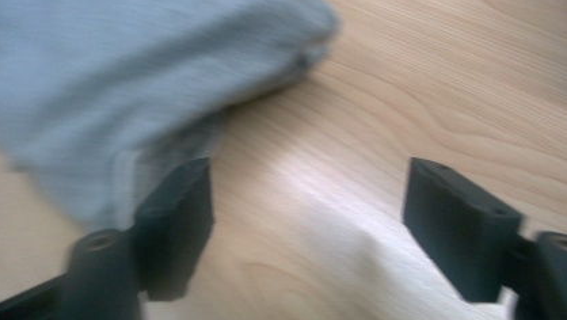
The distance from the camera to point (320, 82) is 18 centimeters.
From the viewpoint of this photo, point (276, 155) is 17 centimeters away.
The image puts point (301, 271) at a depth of 14 centimeters.
